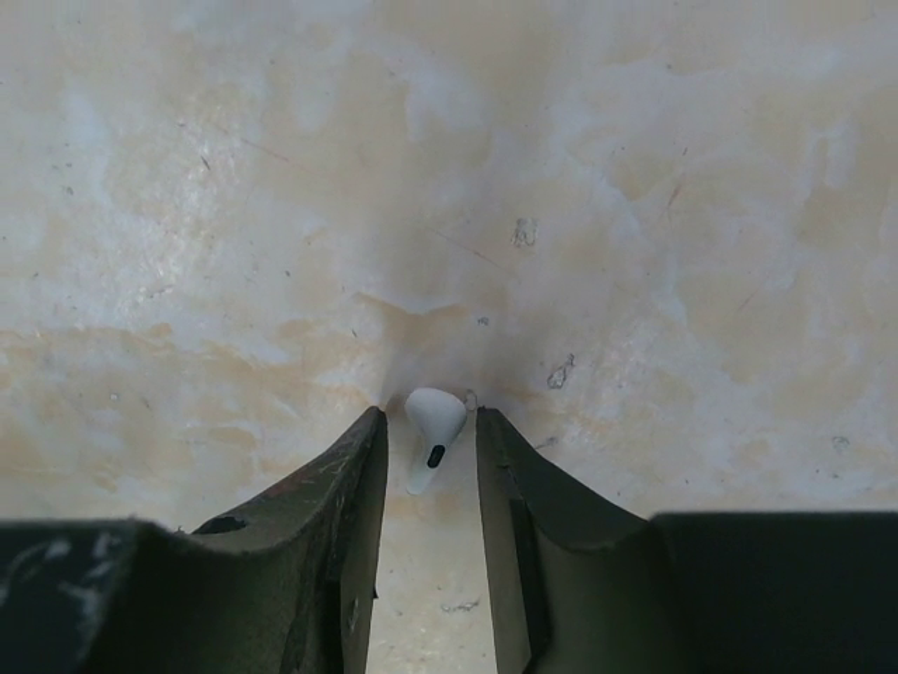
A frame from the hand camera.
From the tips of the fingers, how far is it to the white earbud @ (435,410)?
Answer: About 2 mm.
